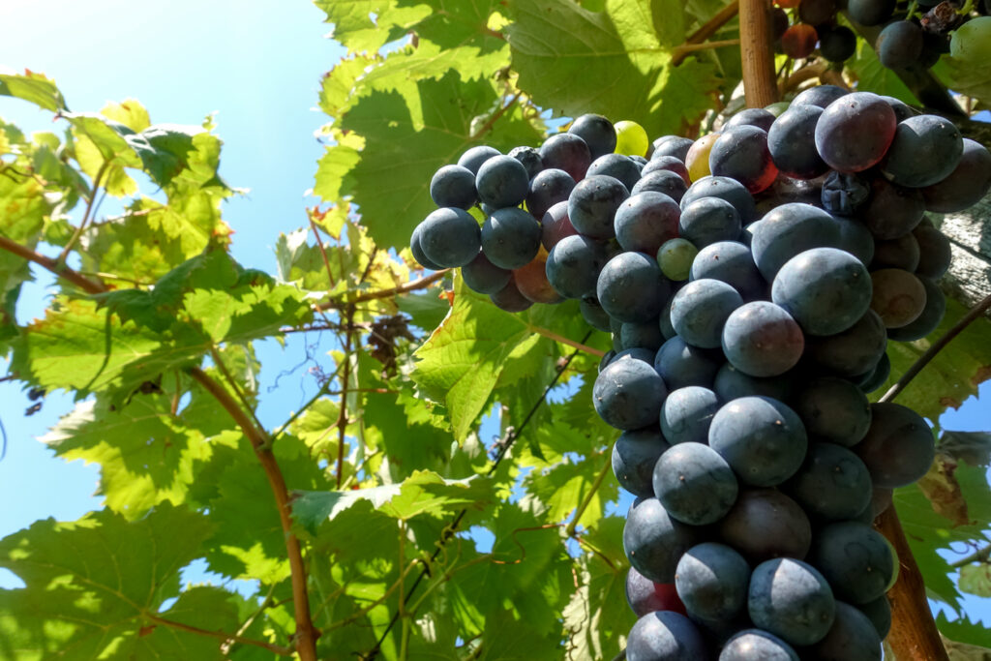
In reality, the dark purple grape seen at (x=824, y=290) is 1.8 cm wide.
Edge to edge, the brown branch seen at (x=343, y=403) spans 0.3 cm.
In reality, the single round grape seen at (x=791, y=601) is 1.9 cm wide.
